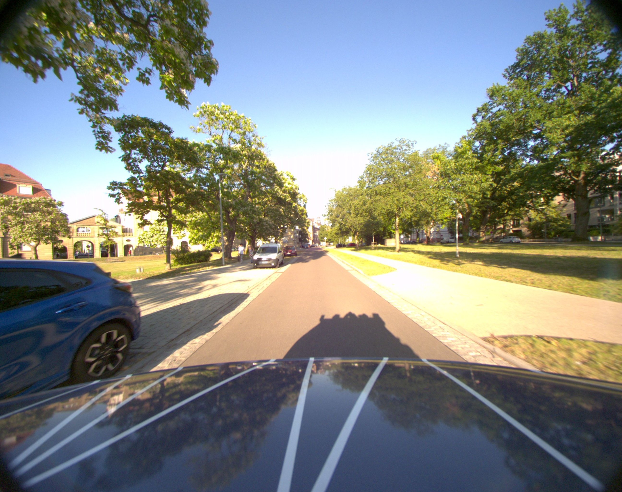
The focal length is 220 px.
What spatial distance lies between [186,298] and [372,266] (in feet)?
34.3

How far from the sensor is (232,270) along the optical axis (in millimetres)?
14755

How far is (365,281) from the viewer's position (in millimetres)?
9750

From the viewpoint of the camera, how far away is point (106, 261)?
144 feet

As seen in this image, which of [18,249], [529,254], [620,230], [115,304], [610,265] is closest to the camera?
[115,304]

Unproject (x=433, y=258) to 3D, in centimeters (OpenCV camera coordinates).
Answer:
(843, 67, 1515)

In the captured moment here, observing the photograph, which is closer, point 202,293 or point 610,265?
point 202,293

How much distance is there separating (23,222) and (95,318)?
65.2 m

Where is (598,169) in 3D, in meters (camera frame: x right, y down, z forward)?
(32.80, -9.00, 25.07)

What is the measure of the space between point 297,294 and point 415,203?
16.1 metres

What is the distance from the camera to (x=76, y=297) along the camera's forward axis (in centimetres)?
259

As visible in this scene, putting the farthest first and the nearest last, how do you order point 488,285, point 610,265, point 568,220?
point 568,220 → point 610,265 → point 488,285

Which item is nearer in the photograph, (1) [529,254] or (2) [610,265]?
(2) [610,265]

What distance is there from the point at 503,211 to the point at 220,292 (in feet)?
168

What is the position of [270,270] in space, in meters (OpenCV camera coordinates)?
(-2.88, 1.49, 15.08)

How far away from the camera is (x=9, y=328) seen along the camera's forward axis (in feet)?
6.28

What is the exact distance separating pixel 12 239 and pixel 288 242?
192 ft

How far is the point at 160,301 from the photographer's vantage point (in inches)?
266

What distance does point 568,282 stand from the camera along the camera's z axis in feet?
21.2

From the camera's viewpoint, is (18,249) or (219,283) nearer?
(219,283)

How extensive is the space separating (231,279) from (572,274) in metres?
13.5

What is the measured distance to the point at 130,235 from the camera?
2418 inches

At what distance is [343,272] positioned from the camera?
1291 cm
